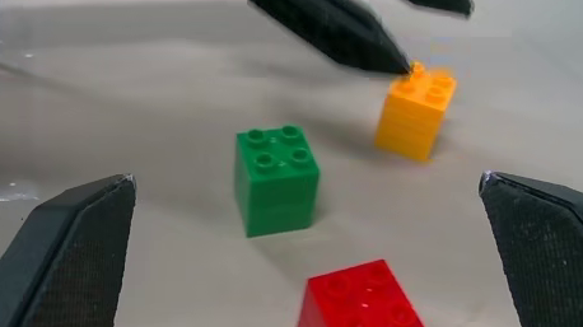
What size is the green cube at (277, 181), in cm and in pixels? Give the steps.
Real size ≈ 4.6 cm
Edges: (271, 129), (283, 231)
Size in pixels = √((283 − 271)² + (231 − 129)²) = 103 px
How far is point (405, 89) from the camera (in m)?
0.251
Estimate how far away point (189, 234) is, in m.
0.221
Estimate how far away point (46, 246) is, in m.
0.067
